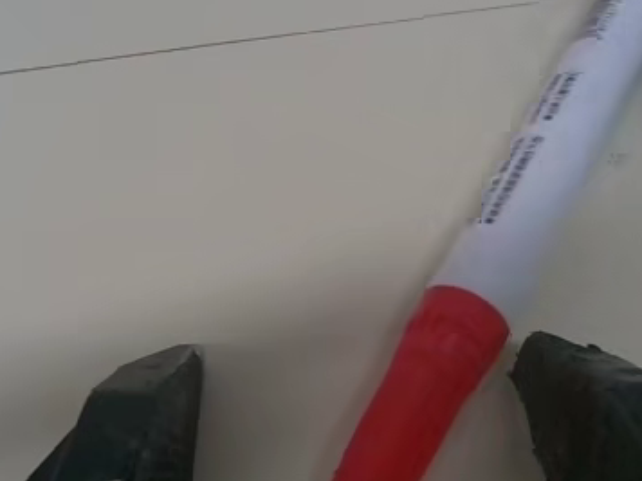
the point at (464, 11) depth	5.8 in
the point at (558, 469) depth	3.5 in
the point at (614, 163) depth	5.2 in
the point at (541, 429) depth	3.8 in
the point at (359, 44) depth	5.6 in
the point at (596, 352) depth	3.9 in
